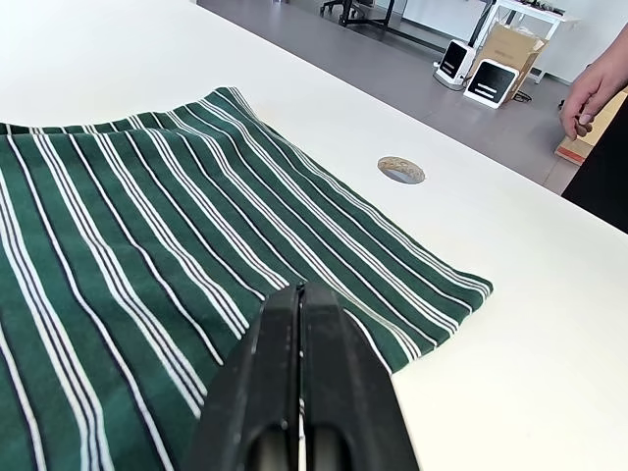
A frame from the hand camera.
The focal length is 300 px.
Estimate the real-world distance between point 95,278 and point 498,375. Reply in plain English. The real-world distance between point 95,278 and point 498,375 is approximately 23.8 centimetres.
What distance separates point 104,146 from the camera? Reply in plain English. From the look of it, point 104,146 is 23.3 centimetres from the camera.
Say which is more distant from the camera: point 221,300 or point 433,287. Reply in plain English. Comparing point 433,287 and point 221,300, the more distant object is point 433,287.
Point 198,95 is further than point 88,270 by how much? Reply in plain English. The range offset of point 198,95 beyond point 88,270 is 15.7 centimetres.
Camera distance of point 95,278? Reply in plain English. From the look of it, point 95,278 is 16.2 centimetres from the camera.
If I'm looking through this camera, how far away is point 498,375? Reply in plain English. From the lens, point 498,375 is about 18.0 centimetres away.
